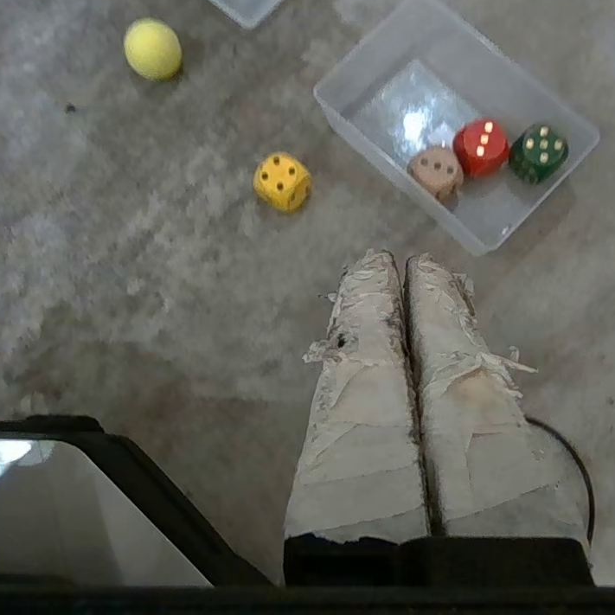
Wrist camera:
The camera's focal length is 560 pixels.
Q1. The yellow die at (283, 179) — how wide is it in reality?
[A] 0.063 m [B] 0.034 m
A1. A

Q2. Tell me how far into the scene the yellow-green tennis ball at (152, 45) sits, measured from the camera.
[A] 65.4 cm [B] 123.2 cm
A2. A

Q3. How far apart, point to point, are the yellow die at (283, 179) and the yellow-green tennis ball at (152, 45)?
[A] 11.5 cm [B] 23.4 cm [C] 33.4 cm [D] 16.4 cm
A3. B

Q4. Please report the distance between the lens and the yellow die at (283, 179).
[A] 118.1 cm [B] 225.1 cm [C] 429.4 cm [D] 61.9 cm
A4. D

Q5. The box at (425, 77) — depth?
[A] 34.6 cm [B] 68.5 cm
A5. B

